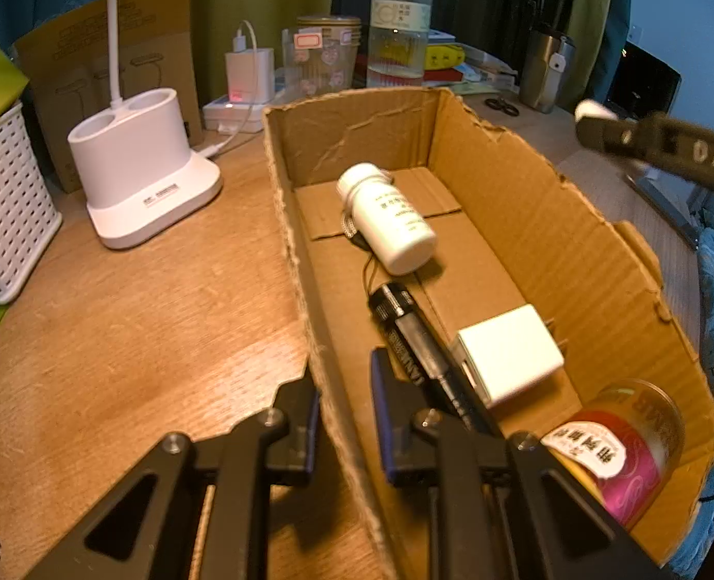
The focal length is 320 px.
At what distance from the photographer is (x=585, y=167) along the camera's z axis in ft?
1.01

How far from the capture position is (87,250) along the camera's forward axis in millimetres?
160

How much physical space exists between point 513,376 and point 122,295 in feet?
0.65

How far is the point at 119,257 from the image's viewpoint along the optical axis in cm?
16.0

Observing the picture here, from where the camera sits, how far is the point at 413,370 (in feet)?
0.41

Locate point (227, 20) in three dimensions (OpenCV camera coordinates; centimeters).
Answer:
(-15.1, -32.2, 25.1)

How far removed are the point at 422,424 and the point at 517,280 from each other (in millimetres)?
121

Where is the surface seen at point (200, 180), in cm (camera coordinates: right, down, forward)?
(-11.0, -7.7, 19.5)

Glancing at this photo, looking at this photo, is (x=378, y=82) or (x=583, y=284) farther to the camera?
(x=378, y=82)

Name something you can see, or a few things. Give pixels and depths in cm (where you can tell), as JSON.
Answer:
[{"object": "black marker", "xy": [425, 352], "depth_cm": 12.3}, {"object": "white pill bottle", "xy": [388, 218], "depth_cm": 15.2}, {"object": "white charger cube", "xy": [510, 355], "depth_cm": 11.7}, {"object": "open cardboard box", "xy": [543, 234], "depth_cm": 14.0}, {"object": "pink-labelled tin", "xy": [626, 456]}]

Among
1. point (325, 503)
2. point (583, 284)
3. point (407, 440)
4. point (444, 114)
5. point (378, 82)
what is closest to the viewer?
point (407, 440)

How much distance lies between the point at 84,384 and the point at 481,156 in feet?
0.83

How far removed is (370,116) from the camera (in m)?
0.18

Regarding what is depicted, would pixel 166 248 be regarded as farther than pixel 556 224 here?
Yes

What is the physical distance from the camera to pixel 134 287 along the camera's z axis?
0.15 metres

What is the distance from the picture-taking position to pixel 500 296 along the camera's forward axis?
16.3 cm

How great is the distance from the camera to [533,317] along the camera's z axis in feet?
0.41

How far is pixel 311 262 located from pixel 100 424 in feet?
0.46
